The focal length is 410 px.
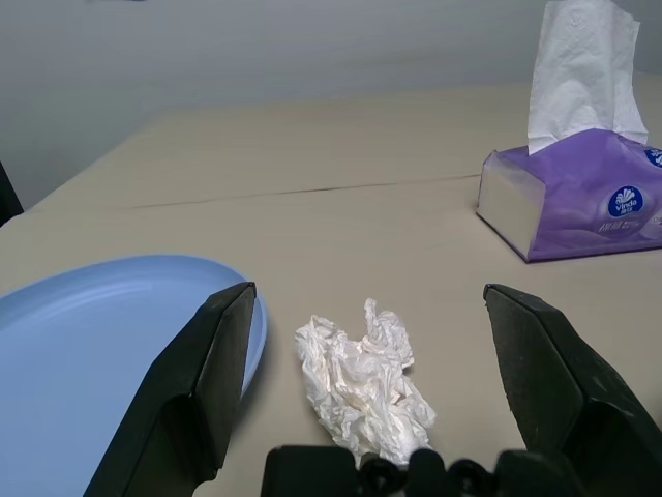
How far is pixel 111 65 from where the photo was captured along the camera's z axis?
47.51 inches

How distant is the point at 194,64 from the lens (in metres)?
1.21

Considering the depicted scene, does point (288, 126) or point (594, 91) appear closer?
point (594, 91)

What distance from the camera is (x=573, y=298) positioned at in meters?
0.26

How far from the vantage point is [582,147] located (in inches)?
11.22

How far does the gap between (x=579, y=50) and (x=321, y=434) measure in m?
0.30

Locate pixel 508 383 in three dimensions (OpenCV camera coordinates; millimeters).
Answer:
(45, 34, 103)

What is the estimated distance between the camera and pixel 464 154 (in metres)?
0.52

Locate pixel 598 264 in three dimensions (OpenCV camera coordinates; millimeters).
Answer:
(190, 11, 287)

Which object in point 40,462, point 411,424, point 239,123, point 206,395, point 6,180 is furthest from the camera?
point 6,180

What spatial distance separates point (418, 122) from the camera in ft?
2.28

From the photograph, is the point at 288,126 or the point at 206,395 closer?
the point at 206,395

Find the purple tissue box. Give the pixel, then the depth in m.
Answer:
[579,196], 0.270 m

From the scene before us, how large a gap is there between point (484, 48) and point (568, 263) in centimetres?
115.1

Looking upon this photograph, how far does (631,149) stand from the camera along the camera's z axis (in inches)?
11.02

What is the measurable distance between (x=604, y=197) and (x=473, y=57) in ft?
3.71

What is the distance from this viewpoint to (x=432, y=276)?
28.8 cm

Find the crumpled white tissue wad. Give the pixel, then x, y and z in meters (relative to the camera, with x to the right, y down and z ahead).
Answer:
[362,377], at (0.013, 0.053, 0.169)

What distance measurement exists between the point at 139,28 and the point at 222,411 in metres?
1.37
